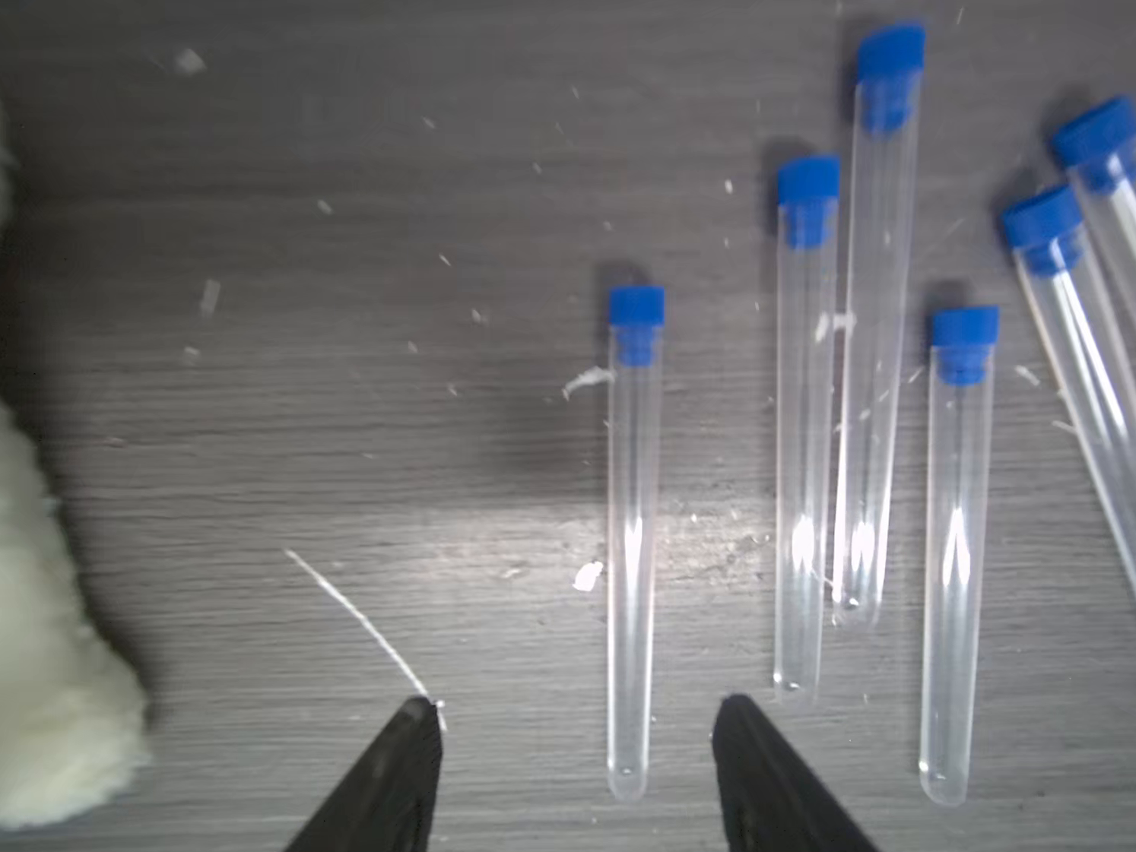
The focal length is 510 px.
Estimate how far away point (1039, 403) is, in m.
0.158
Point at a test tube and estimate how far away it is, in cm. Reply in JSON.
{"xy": [1058, 270], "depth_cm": 14.4}
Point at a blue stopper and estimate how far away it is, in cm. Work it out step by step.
Location: (1094, 144)
Opposite edges: (1085, 113), (1123, 178)
Size in pixels = sqrt((1123 - 1085)^2 + (178 - 113)^2) = 75 px
True size ≈ 2.1 cm
Depth = focal length * true size / size in pixels = 510 * 2.1 / 75 = 14.3 cm
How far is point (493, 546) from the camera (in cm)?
16.3
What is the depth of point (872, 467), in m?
0.160
